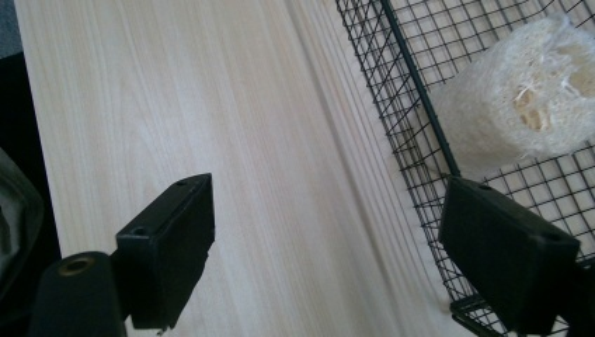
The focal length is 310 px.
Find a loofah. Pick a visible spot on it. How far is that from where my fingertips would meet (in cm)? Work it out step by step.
Where the fingertips would meet: at (321, 186), depth: about 11.2 cm
Loofah: at (515, 104), depth: about 13.8 cm
Forward = object depth - fingertip depth = 13.8 - 11.2 = 2.6 cm
Right of the fingertips: about 9.1 cm
Down from the fingertips: about -3.6 cm
Total distance = sqrt(forward^2 + right^2 + down^2) = sqrt(2.6^2 + 9.1^2 + (-3.6)^2) = 10.1 cm
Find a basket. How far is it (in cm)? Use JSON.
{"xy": [418, 38], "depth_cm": 23.2}
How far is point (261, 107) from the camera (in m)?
0.226
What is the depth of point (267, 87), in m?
0.228
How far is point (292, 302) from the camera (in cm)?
20.2
